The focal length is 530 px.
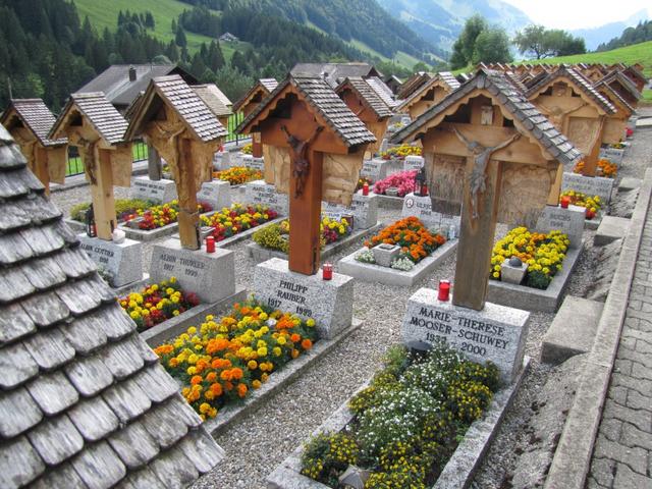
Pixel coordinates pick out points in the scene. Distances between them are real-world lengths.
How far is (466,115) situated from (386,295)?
394 centimetres

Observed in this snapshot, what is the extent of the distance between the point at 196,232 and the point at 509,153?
4.81 meters

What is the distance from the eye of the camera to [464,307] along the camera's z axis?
6.34 meters

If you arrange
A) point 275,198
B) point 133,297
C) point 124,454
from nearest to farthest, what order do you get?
1. point 124,454
2. point 133,297
3. point 275,198

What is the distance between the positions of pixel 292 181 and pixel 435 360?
2.94 meters

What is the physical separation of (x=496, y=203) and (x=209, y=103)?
12.5 metres

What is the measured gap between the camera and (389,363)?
6367mm

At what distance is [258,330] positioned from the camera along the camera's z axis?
6.87 metres

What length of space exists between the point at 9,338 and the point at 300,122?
17.4 ft

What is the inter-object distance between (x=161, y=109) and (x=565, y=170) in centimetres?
1358

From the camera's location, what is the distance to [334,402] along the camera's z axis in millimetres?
6121

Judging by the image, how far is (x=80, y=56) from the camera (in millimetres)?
47156

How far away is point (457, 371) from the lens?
19.3 ft

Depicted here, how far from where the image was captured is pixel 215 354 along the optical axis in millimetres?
6371

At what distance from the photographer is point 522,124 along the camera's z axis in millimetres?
5344

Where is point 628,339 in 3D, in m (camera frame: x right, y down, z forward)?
(3.94, 1.24, 6.96)

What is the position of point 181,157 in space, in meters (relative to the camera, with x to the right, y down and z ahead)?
(-2.15, -1.30, 7.98)

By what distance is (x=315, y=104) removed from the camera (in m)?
6.52

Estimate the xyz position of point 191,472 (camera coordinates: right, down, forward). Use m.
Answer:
(-0.61, 1.03, 2.43)

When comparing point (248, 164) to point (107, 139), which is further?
point (248, 164)

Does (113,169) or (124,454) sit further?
(113,169)

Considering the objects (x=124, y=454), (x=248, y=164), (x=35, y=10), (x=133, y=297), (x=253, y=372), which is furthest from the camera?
(x=35, y=10)

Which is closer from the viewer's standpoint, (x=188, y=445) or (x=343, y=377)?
(x=188, y=445)
